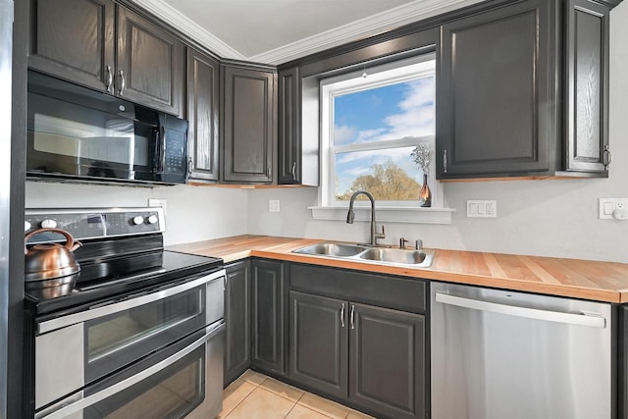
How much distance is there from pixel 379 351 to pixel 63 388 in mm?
1313

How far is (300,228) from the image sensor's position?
2.49m

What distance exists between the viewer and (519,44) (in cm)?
144

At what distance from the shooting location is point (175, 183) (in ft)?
5.56

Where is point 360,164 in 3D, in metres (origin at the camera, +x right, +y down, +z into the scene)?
(0.38, -0.37, 2.34)

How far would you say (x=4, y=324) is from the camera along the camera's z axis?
0.83 meters

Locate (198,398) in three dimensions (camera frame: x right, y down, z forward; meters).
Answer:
(-0.58, 0.96, 1.44)

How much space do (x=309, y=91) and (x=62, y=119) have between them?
61.1 inches

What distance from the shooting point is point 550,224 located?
1.66 metres

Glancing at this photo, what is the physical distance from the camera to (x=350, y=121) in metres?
2.38

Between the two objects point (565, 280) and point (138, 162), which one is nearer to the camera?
point (565, 280)

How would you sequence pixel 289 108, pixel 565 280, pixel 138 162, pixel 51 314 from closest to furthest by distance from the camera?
1. pixel 51 314
2. pixel 565 280
3. pixel 138 162
4. pixel 289 108

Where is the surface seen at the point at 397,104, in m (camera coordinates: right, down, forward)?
(0.64, -0.80, 2.18)

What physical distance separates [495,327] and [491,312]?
2.6 inches

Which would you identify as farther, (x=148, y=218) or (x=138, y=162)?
(x=148, y=218)

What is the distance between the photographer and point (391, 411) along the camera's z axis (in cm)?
149

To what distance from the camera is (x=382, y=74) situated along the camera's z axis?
2.18 m

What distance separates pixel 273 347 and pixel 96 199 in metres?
1.41

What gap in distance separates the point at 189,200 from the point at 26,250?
1115mm

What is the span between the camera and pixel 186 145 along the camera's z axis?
1743 millimetres

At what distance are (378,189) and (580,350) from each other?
1441mm

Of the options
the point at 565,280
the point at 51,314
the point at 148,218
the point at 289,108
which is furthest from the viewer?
the point at 289,108

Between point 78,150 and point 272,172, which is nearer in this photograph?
point 78,150
